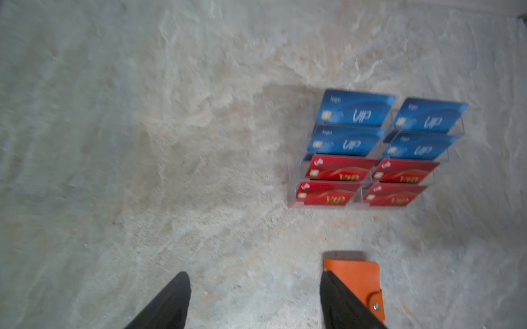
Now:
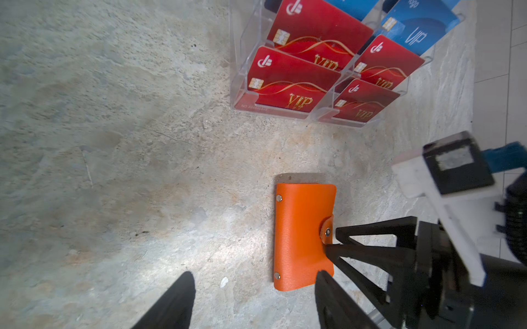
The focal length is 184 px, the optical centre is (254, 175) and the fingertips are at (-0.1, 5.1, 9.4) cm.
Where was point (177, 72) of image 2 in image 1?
[258, 192]
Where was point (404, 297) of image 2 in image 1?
out of view
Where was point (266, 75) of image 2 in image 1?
[307, 191]
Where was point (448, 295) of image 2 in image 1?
out of view
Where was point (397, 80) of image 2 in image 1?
[421, 175]
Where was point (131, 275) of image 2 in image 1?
[230, 314]
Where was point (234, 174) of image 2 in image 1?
[291, 251]
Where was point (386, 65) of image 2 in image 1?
[402, 170]
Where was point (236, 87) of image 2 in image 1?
[290, 195]
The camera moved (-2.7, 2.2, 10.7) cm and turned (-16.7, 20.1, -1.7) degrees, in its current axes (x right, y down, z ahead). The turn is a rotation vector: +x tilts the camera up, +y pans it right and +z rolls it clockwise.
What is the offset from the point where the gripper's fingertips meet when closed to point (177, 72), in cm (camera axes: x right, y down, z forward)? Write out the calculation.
Match in image 1: (258, 192)
Lens distortion: small, but non-square pixels can throw off triangulation
Depth by eye ≈ 14.8 cm
Right of the camera ≈ -6.1 cm
Down from the camera ≈ -7.8 cm
From the fingertips = (right, down, depth) - fingertips = (-6.1, -7.8, 14.8) - (-0.1, 5.1, 9.4) = (-6.0, -12.9, 5.4) cm
Between the fingers? no
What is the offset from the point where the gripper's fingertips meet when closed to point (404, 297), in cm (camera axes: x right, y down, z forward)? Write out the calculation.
Match in image 1: out of view, so can't triangulate
Depth by eye ≈ 14.8 cm
Right of the camera ≈ 12.2 cm
Down from the camera ≈ 9.2 cm
From the fingertips = (right, down, depth) - fingertips = (12.2, 9.2, 14.8) - (-0.1, 5.1, 9.4) = (12.3, 4.1, 5.4) cm
Between the fingers? no
